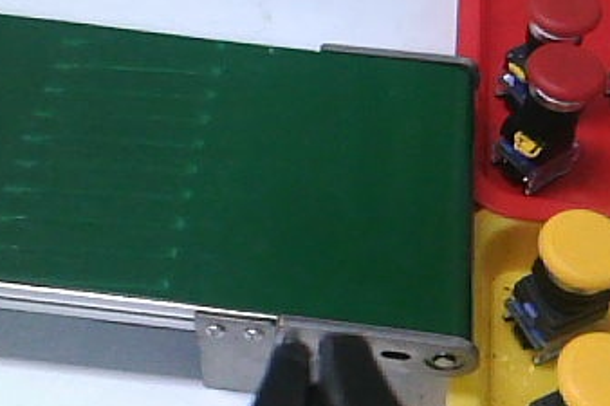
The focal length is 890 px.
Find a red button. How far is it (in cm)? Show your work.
Pixel: (562, 8)
Opposite edges: (527, 10), (600, 10)
Size in pixels = 600 − 527 = 73 px
Physical size ≈ 3.6 cm
Distance = focal length × physical size ÷ size in pixels = 890 × 3.6 ÷ 73 = 43.9 cm
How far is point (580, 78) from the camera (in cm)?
42.3
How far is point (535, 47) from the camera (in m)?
0.465
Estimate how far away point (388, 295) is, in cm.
36.0
